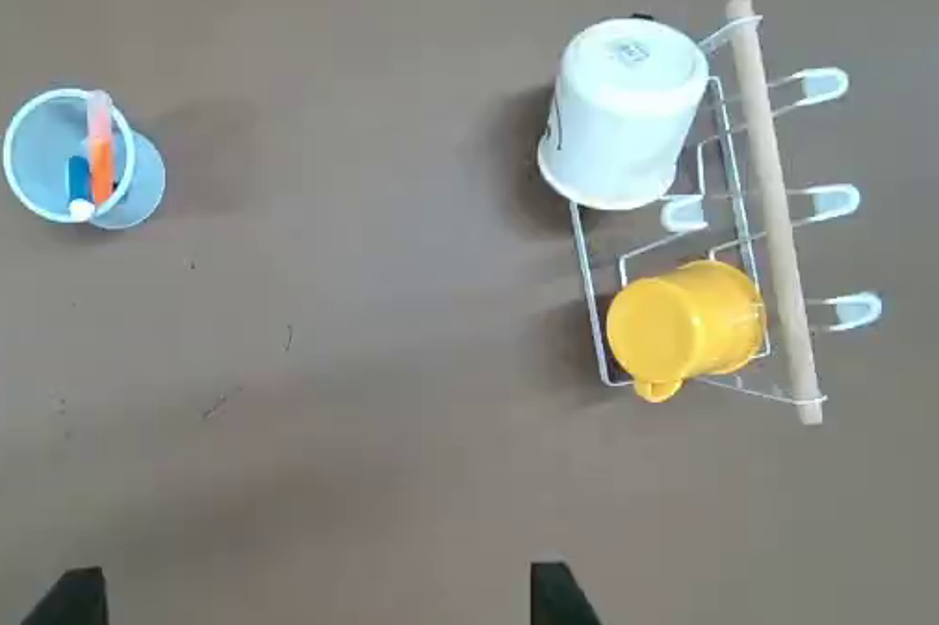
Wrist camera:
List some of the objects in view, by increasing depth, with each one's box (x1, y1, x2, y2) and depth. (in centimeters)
white mug: [538, 19, 709, 210], 41.9 cm
yellow mug: [607, 260, 765, 402], 42.4 cm
orange marker: [87, 91, 115, 206], 46.4 cm
light blue cup: [2, 89, 165, 230], 50.5 cm
blue marker: [67, 156, 95, 223], 51.4 cm

